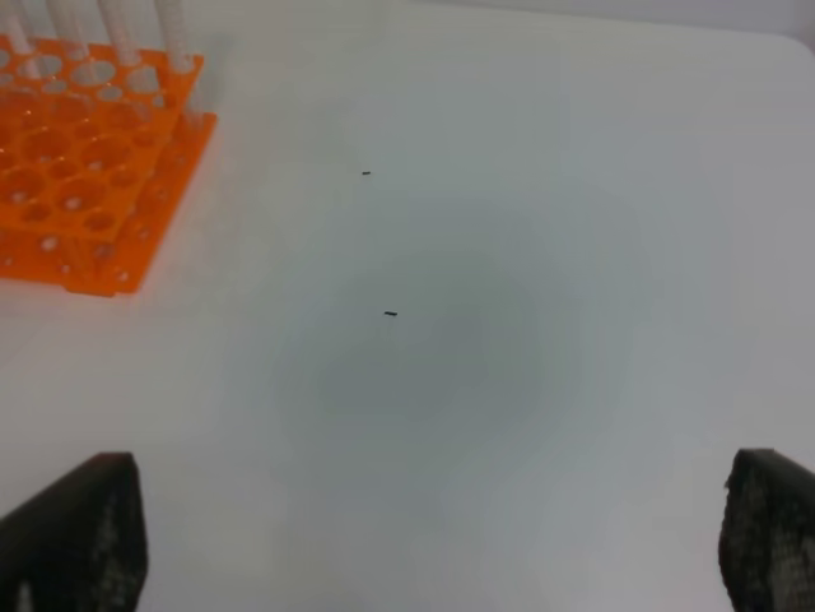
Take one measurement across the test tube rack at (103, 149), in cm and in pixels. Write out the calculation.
Real size ≈ 16.1 cm
Edge pixels: (96, 293), (109, 46)
Size in the image = sqrt((109 - 96)^2 + (293 - 46)^2) = 247 px
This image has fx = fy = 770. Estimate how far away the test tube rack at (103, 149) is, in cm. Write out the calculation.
Depth = focal length * real size / size in the image = 770 * 16.1 / 247 = 50.2 cm
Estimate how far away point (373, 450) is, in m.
0.409
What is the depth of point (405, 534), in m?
0.381
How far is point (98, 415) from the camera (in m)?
0.419
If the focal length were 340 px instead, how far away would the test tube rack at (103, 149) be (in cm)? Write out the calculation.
Depth = focal length * real size / size in the image = 340 * 16.1 / 247 = 22.2 cm
